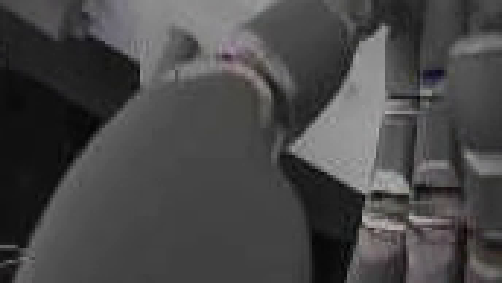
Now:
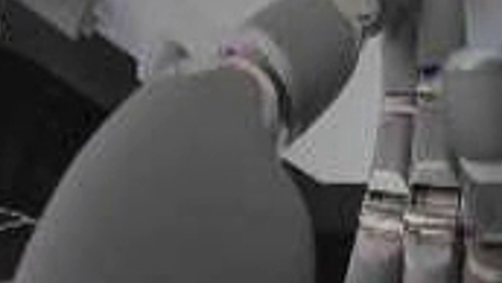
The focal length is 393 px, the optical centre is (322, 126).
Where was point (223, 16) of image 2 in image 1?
out of view
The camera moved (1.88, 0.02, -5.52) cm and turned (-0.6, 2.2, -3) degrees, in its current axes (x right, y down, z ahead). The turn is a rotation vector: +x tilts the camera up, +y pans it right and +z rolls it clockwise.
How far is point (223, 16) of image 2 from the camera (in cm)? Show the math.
Same point in image 1: out of view, so can't triangulate
Estimated depth ≈ 20.4 cm
